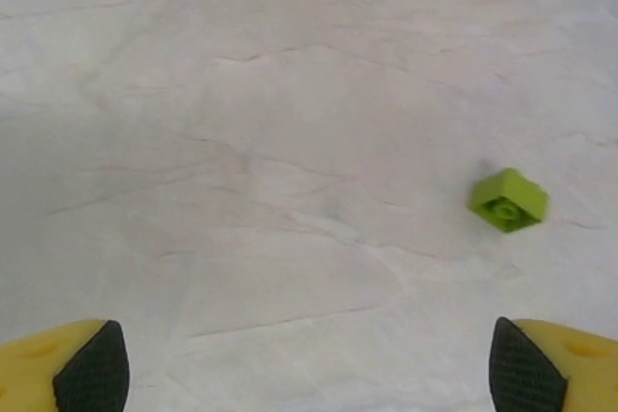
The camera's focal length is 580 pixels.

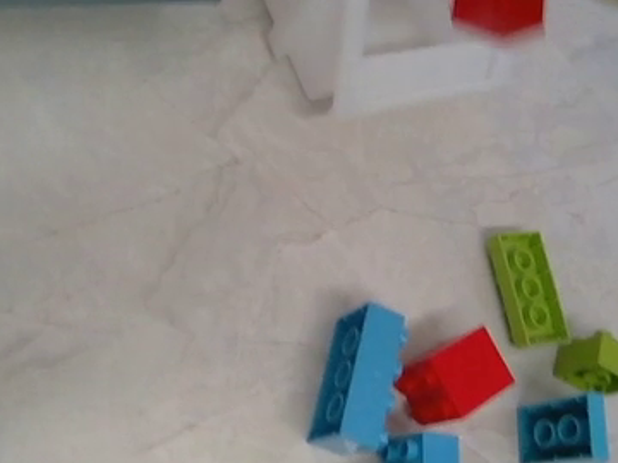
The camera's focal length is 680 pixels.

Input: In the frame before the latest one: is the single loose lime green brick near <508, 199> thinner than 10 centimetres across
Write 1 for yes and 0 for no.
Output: 1
